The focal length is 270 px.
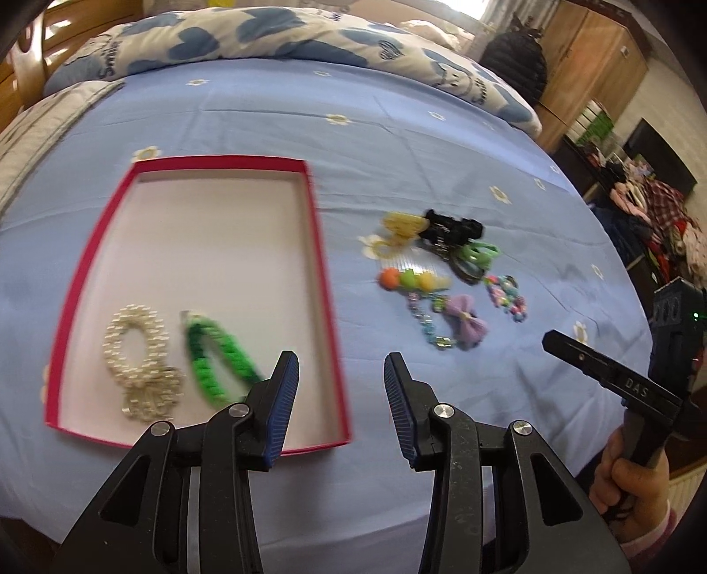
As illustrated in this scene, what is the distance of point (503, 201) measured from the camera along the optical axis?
432 millimetres

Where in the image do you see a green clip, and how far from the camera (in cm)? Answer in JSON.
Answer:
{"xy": [478, 253], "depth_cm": 28.7}

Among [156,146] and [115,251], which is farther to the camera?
[156,146]

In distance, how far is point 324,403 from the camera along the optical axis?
17.7cm

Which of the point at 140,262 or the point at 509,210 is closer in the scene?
the point at 140,262

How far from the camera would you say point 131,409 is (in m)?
0.130

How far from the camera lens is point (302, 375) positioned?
0.187 metres

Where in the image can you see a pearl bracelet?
(137, 353)

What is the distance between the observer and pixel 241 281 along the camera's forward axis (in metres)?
0.215

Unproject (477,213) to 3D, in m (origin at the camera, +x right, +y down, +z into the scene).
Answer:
(0.210, -0.121, 0.374)

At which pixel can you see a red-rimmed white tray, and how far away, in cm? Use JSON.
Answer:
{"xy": [250, 272], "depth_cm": 22.2}

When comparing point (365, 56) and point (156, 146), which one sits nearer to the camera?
point (156, 146)

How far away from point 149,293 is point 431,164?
44.5 cm

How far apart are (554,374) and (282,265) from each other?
1.073ft

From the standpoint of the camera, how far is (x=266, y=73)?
49.5cm

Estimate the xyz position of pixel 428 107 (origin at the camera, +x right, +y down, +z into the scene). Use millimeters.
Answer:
(246, -520, 616)

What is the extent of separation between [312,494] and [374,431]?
6.4 cm

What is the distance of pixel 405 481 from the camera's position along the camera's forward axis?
0.156m

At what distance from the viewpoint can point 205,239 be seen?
228 millimetres

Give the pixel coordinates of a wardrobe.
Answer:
(587, 57)

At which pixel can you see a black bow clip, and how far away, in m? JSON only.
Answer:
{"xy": [450, 227], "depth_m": 0.297}

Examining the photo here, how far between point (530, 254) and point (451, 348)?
10.56 inches

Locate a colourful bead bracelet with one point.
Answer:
[509, 298]
